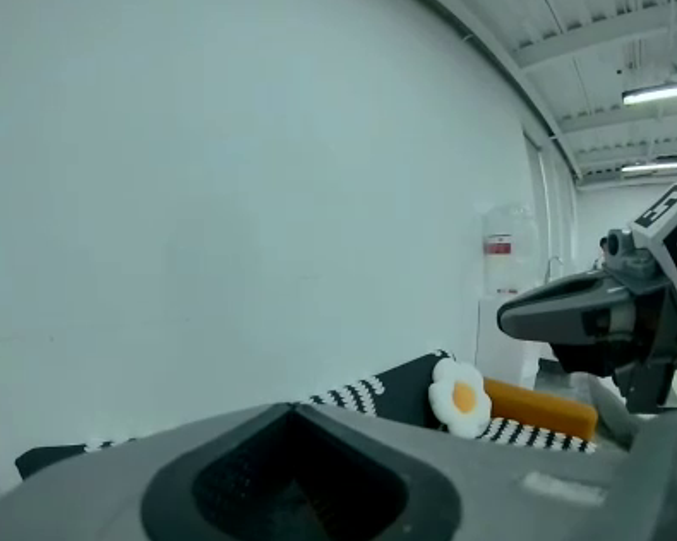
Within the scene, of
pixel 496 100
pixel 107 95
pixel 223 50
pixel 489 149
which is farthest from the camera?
pixel 496 100

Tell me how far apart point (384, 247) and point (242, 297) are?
0.530m

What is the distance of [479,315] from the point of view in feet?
4.508

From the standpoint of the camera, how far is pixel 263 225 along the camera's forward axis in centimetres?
65.7

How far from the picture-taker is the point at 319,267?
76.4cm

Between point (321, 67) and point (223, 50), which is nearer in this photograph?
point (223, 50)

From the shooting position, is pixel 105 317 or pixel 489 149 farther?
pixel 489 149

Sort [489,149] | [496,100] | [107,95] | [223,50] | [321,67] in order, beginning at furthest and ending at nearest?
[496,100], [489,149], [321,67], [223,50], [107,95]

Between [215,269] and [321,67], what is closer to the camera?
[215,269]

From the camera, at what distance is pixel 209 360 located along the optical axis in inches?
22.42

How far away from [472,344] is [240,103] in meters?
1.513

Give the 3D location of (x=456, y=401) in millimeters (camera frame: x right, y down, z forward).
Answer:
(456, 482, 890)

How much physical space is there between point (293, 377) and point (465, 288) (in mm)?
976

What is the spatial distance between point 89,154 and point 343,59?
0.912 metres

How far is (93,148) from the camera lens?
15.49 inches

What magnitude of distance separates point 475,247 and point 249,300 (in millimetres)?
1210

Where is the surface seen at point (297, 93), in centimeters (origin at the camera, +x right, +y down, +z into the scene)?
(-11.1, -56.3, 71.9)

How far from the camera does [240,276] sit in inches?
24.46

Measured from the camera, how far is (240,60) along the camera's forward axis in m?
0.605

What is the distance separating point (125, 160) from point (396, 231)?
878 millimetres

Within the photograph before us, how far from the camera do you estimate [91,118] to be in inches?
15.06

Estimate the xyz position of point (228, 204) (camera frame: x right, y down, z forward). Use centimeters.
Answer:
(-27.3, -17.1, 60.2)

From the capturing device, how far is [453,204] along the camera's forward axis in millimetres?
1213
